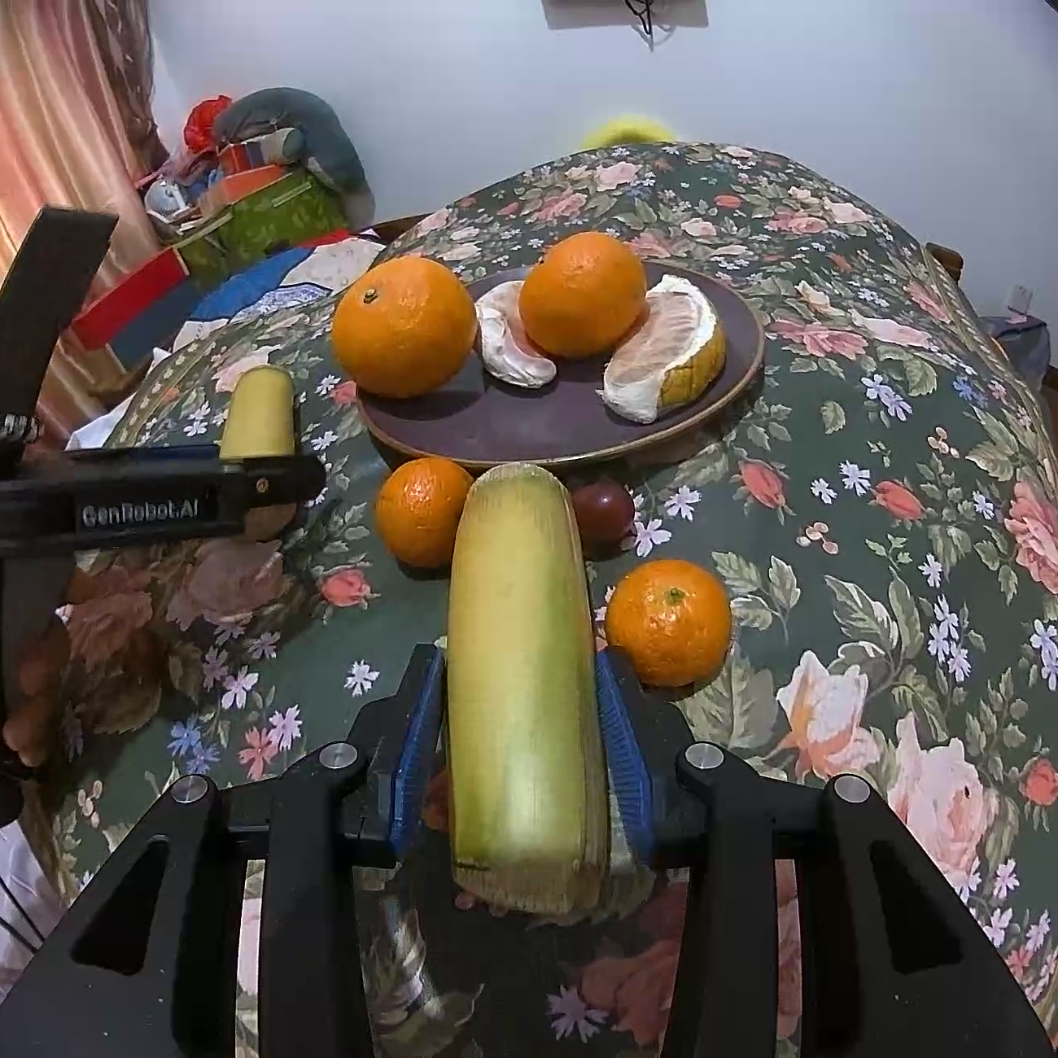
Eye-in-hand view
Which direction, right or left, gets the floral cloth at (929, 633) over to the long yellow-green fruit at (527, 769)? left
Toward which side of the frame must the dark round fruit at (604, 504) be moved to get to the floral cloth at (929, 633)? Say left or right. right
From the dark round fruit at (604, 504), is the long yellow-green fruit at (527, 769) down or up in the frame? down
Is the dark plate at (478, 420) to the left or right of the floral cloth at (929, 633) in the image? left
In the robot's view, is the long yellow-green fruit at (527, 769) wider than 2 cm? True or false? true
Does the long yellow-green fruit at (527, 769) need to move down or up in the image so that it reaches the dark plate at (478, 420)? up
